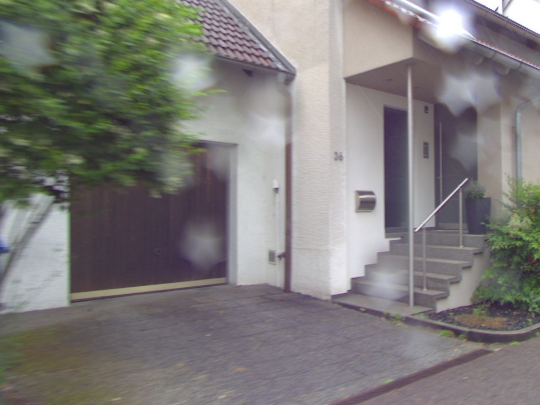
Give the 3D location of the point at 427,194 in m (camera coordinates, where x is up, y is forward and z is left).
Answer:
(0.14, 8.62, -2.91)

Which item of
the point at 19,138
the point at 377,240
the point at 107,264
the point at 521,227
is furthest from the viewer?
the point at 377,240

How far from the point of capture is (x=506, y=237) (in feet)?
20.9

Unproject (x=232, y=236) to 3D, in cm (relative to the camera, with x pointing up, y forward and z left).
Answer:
(-55, 836, 61)

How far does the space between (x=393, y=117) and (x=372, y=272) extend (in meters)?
2.52

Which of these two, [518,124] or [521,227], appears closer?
[521,227]

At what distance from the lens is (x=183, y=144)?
314 inches

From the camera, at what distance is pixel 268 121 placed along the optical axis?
843 cm

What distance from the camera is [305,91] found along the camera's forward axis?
7586 mm

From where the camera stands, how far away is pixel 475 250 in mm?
6718

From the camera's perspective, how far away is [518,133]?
7.51 metres

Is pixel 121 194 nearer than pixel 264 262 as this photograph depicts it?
Yes

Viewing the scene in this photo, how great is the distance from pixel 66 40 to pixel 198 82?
204 inches

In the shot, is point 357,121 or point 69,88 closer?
point 69,88

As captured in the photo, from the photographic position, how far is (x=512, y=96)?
7.57 meters

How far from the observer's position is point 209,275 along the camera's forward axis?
321 inches

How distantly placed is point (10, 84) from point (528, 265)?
20.2ft

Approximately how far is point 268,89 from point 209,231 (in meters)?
2.56

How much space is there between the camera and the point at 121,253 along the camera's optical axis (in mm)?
7363

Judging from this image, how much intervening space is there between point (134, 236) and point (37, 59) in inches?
198

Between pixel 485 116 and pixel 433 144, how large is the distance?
1245 mm

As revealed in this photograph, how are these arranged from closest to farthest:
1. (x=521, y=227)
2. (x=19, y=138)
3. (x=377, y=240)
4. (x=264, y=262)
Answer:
(x=19, y=138) < (x=521, y=227) < (x=377, y=240) < (x=264, y=262)

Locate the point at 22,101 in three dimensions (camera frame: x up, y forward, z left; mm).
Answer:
(486, 2563, 1220)
